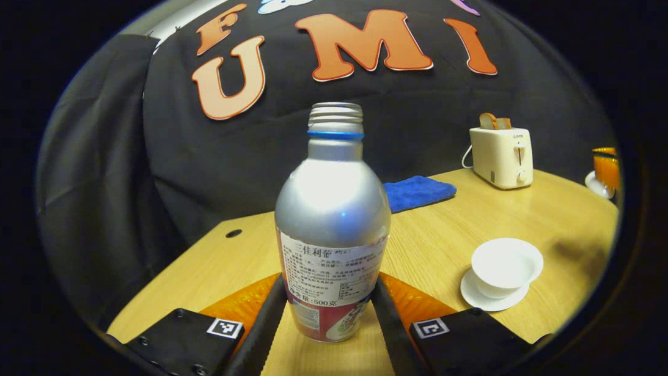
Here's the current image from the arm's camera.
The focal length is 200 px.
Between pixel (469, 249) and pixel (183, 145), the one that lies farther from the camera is pixel (183, 145).
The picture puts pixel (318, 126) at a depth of 8.5 centimetres.
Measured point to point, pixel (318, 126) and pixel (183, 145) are 68.4 centimetres apart.
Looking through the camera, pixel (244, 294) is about 9.5 centimetres away.
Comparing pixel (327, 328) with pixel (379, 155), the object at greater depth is pixel (379, 155).
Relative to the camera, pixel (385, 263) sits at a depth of 24.2 centimetres.
